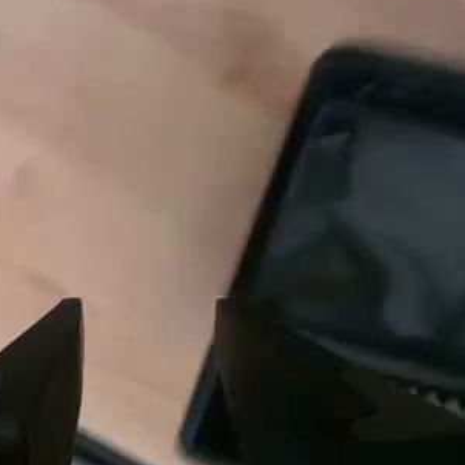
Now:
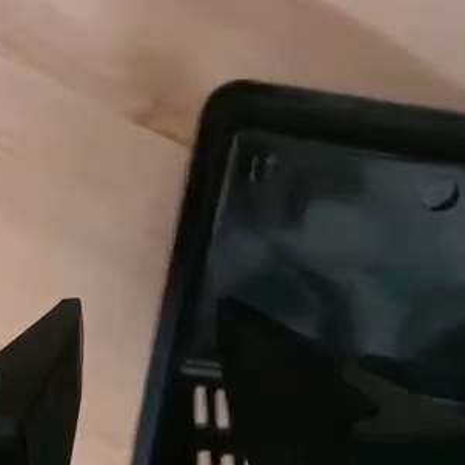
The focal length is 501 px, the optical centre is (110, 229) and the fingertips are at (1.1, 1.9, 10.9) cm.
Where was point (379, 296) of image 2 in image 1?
[440, 280]
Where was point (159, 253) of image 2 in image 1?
[232, 217]
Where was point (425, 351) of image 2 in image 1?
out of view
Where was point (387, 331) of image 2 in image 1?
[438, 317]
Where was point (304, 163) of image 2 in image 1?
[385, 133]
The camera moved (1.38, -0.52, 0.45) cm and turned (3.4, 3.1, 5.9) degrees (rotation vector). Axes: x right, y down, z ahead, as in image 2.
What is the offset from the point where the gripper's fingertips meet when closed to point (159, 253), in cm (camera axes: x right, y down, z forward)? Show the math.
In image 1: (232, 217)
Lens distortion: small
Corrected for the turn = (232, 217) rotated by (-3.4, -3.1, -5.9) degrees = (203, 236)
Shift in x = 203 - 159 = 44 px
Pixels from centre = 203 - 110 = 93 px
Depth = (focal length × move right - pixels from centre × move ahead) / shift = (501 × 1.38 - 93 × 0.45) / 44 = (691.38 - 41.85) / 44 = 649.53 / 44 = 14.8 cm
Right of the camera = (x - centre x) × depth / focal length = (159 - 110) × 14.8 / 501 = 1.4 cm
Down from the camera = (y - centre y) × depth / focal length = (253 - 229) × 14.8 / 501 = 0.7 cm
From the fingertips = (right, down, depth) - fingertips = (1.4, 0.7, 14.8) - (1.1, 1.9, 10.9) = (0.3, -1.2, 3.9) cm
Is that point where the fingertips would close? no
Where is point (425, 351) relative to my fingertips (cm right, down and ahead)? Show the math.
In image 1: out of view, so can't triangulate
Estimated depth ≈ 15.1 cm
Right of the camera = (x - centre x) × depth / focal length = (425 - 110) × 15.1 / 501 = 9.5 cm
Down from the camera = (y - centre y) × depth / focal length = (351 - 229) × 15.1 / 501 = 3.7 cm
From the fingertips = (right, down, depth) - fingertips = (9.5, 3.7, 15.1) - (1.1, 1.9, 10.9) = (8.4, 1.8, 4.2) cm
Is that point where the fingertips would close? no
